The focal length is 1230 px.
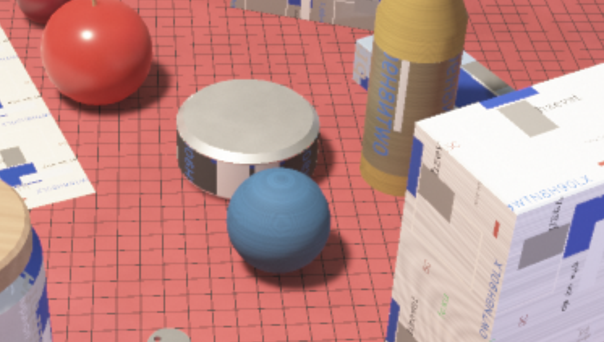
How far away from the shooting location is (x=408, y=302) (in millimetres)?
467

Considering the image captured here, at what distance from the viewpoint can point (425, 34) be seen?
2.178 ft

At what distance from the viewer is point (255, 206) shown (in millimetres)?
637

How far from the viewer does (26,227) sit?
1.618 ft

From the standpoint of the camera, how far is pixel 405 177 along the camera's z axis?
721mm

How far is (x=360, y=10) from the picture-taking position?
2.859 ft
